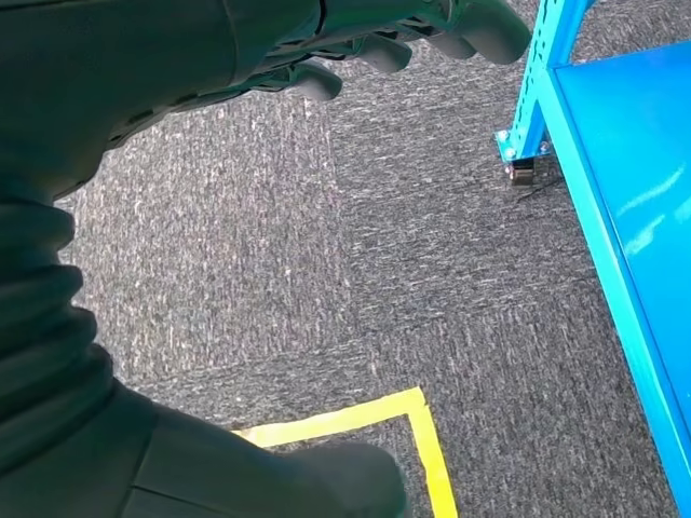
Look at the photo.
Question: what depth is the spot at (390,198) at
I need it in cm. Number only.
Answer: 28.8

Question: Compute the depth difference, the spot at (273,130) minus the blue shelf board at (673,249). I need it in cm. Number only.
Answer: 16.7

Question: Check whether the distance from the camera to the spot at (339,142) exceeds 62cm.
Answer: Nope

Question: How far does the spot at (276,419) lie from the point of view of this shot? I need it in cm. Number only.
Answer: 26.2

